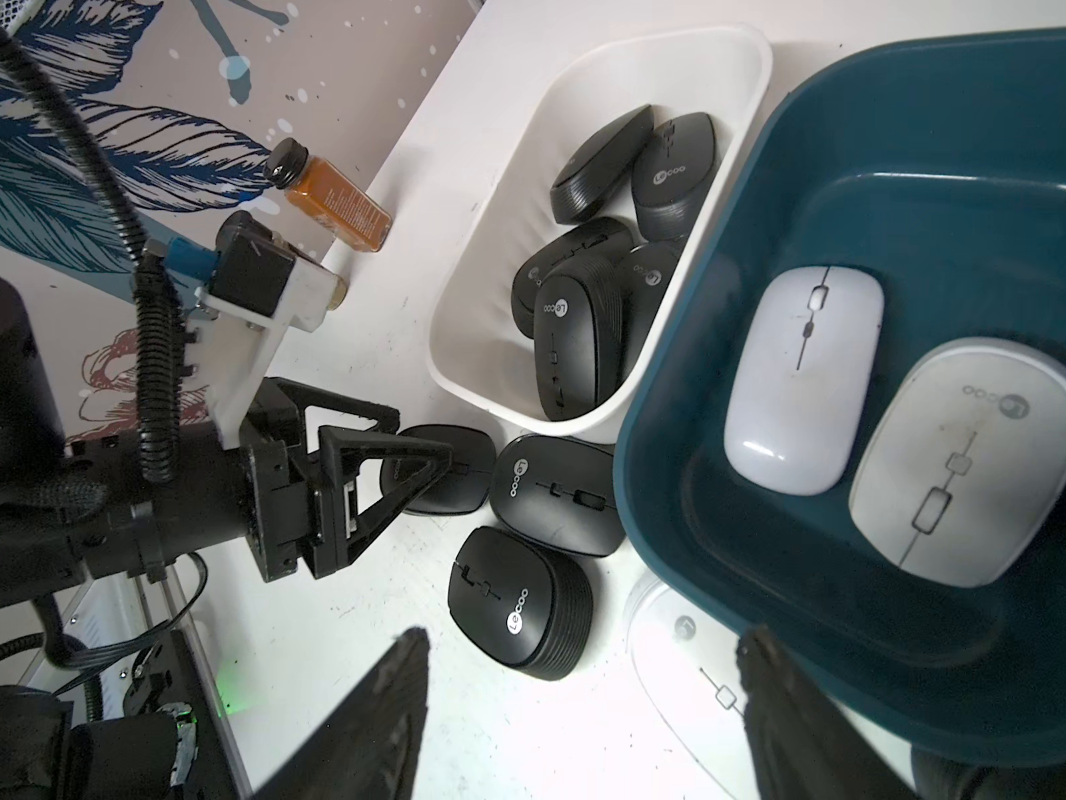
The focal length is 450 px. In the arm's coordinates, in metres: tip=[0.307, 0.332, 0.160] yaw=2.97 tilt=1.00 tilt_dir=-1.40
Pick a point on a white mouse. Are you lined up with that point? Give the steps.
White mouse: at (682, 665)
Spot straight below the gripper: (713, 641)
Error right in the image ≈ -0.014 m
Error up in the image ≈ -0.008 m
Image right, in the arm's axes = (cos(yaw), sin(yaw)) = (cos(2.97), sin(2.97)) = (-0.985, 0.171)
Image up, in the arm's axes = (-sin(yaw), cos(yaw)) = (-0.171, -0.985)
Move = error right × image right + error up × image up = -0.014 × (-0.985, 0.171) + (-0.008) × (-0.171, -0.985) = (0.015, 0.005) m
Target = tip + move = (0.307, 0.332) + (0.015, 0.005) = (0.322, 0.337) m
Length of the move = √(0.015² + 0.005²) = 0.016 m
Lined up (within 0.02 m)? 0.016 < 0.02, so yes
